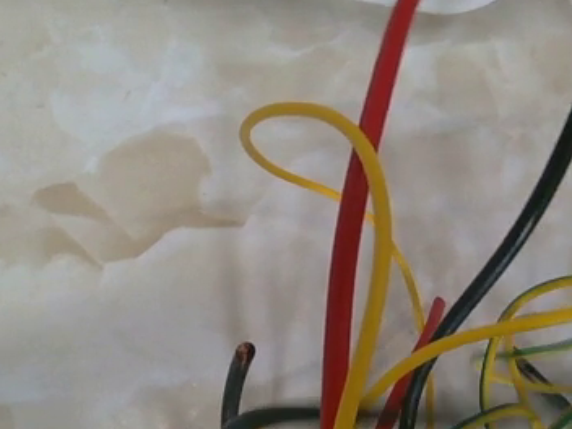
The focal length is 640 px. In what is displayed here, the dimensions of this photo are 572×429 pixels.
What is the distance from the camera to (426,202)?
0.177m

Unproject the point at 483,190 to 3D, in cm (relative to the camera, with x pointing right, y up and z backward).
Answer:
(5.8, 0.7, -18.6)

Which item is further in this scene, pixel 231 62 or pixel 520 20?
pixel 520 20

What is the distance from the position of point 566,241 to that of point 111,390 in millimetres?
139

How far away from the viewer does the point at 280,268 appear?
15.5cm

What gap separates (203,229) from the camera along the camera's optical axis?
0.495 ft

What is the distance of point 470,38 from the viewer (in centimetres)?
20.5

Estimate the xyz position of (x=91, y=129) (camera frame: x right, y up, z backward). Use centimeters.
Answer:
(-4.4, 1.9, -15.0)

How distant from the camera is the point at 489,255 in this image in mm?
179

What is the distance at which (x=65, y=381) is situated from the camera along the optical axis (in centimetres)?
12.9

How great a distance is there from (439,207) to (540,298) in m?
0.040

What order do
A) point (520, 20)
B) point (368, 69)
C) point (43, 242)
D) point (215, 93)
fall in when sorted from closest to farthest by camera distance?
point (43, 242) < point (215, 93) < point (368, 69) < point (520, 20)

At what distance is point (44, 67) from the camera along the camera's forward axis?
151 mm

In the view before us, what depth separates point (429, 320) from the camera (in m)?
0.164

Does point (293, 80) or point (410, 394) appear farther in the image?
point (293, 80)

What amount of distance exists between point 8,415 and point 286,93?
10.1cm

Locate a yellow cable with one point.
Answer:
(381,242)
